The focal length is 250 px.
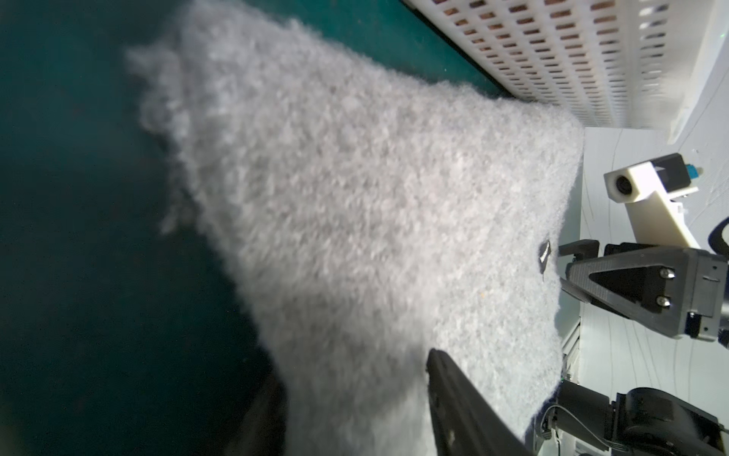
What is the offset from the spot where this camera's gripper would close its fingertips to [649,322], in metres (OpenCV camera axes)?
(0.229, 0.022, 0.106)

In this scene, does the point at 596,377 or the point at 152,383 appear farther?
the point at 596,377

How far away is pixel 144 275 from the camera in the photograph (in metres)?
0.07

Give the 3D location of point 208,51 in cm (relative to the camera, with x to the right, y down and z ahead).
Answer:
(-3.7, -3.9, 6.1)

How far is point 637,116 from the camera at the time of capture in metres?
0.19

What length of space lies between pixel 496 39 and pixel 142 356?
19.1cm

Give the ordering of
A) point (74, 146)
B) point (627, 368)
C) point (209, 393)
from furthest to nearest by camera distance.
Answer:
point (627, 368)
point (209, 393)
point (74, 146)

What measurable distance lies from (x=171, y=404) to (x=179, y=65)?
8.5 cm

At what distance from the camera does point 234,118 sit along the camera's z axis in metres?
0.06

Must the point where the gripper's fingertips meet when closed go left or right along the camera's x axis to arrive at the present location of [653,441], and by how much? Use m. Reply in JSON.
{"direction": "right", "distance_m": 0.337}

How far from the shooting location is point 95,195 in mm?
60

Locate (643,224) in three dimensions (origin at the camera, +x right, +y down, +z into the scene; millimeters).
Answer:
(251, 0, 226)

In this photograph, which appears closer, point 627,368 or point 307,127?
point 307,127

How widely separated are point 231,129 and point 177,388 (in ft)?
0.23

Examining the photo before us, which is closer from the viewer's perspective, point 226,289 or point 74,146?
point 74,146

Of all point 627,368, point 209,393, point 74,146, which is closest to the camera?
point 74,146

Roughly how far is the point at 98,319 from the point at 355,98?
0.09 meters

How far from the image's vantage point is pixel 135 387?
0.07 m

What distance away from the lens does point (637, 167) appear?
21.9cm

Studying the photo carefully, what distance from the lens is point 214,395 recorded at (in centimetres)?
7.9

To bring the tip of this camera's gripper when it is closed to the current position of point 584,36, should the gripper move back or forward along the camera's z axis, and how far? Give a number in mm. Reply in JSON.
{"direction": "forward", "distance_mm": 23}

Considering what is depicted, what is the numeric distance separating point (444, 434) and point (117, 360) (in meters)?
0.10

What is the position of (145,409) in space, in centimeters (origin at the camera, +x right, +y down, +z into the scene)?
(-5.8, 4.6, 6.8)

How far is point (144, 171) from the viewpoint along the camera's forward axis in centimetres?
6.4

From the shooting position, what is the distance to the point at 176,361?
72mm

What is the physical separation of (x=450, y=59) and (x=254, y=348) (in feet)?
0.55

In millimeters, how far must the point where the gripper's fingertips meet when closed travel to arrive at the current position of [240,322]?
46
